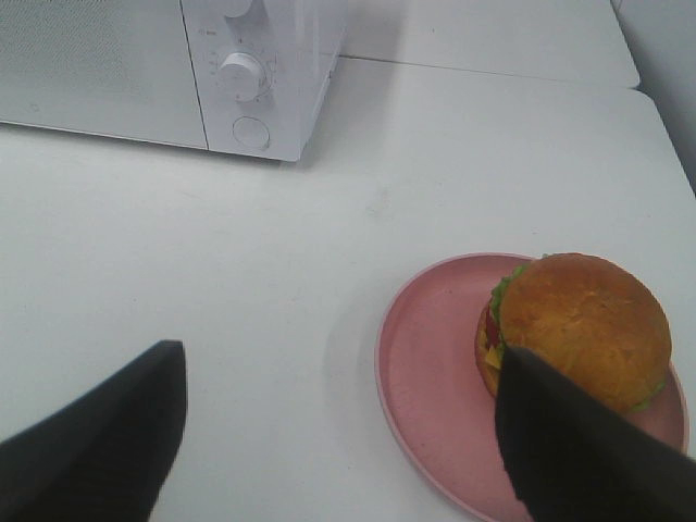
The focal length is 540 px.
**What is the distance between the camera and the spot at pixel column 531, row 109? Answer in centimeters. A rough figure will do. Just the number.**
62

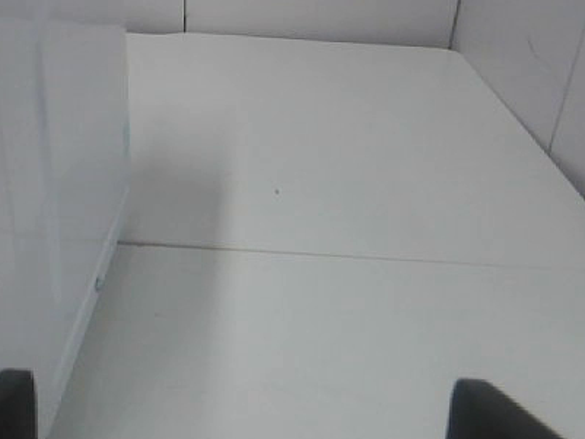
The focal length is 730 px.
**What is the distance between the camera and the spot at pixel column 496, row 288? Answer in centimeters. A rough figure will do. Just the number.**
51

